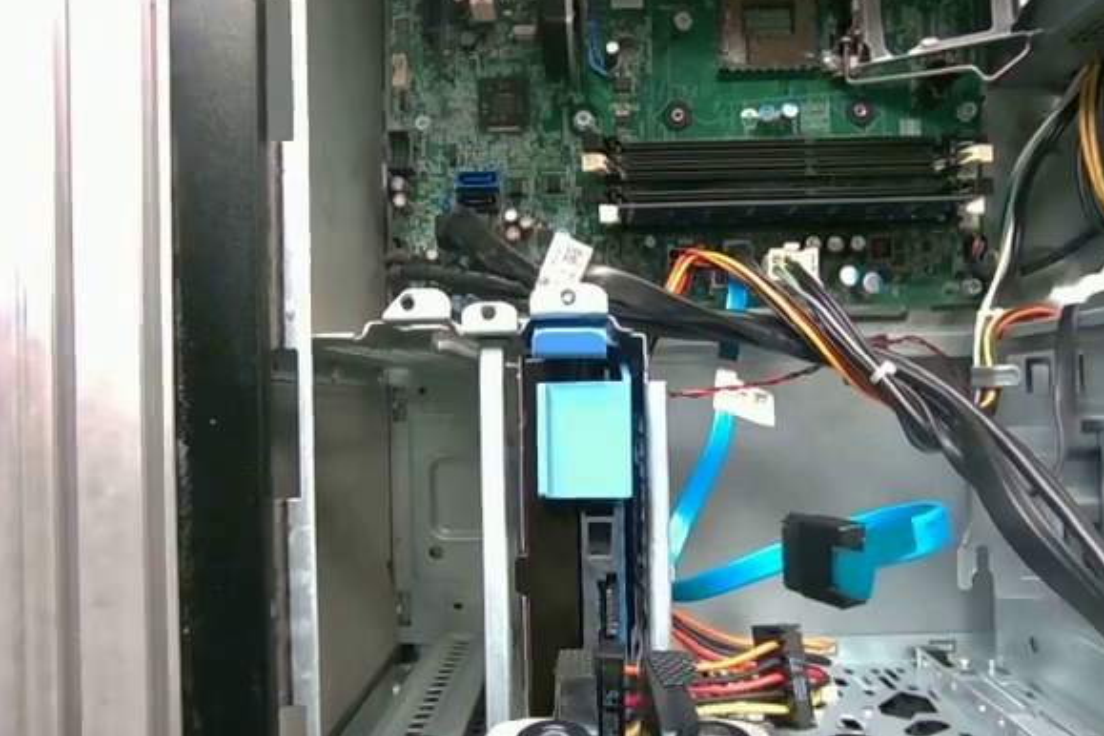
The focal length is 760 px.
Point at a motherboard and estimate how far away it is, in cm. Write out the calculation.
Location: (637, 90)
Endpoints: (388, 121), (981, 121)
Size in the image = 981 - 388 = 593 px
Actual size ≈ 24.3 cm
Distance from the camera = focal length · actual size / size in the image = 760 · 24.3 / 593 = 31.1 cm
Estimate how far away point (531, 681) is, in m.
0.174
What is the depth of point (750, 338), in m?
0.259
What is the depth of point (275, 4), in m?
0.160
